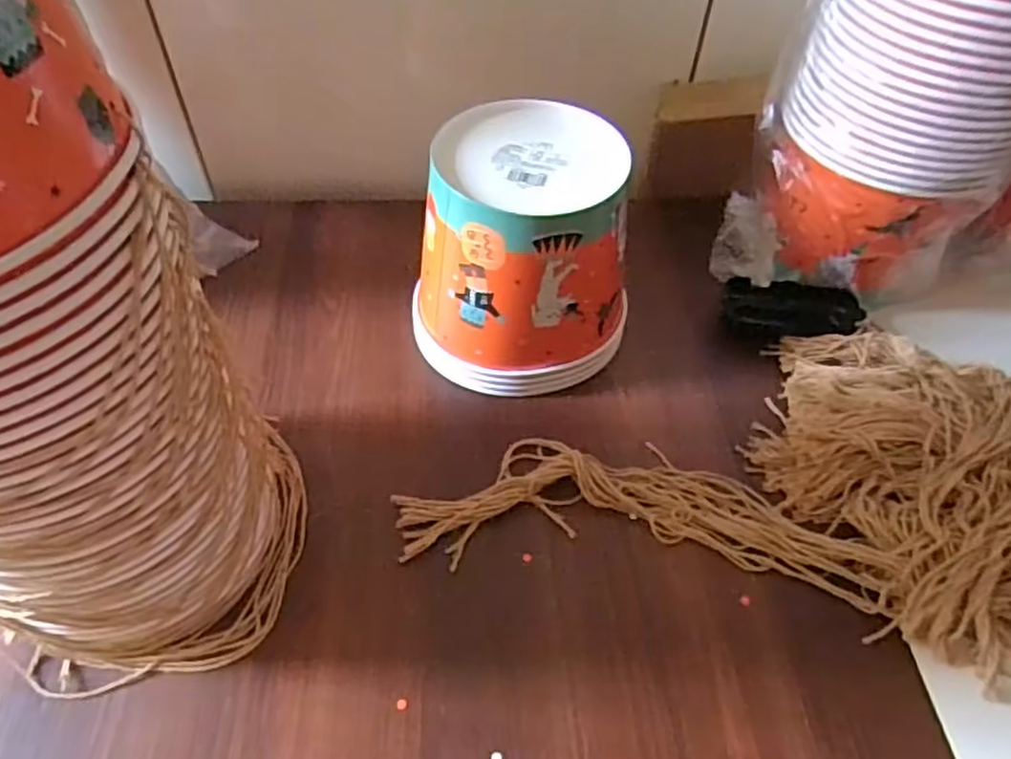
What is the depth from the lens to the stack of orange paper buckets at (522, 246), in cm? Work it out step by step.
Edges: (522, 98), (522, 396)
Physical size across the view ≈ 21.7 cm
Size in pixels = 396 - 98 = 298 px
Focal length ≈ 720 px
Depth = focal length · physical size / size in pixels = 720 · 21.7 / 298 = 52.4 cm
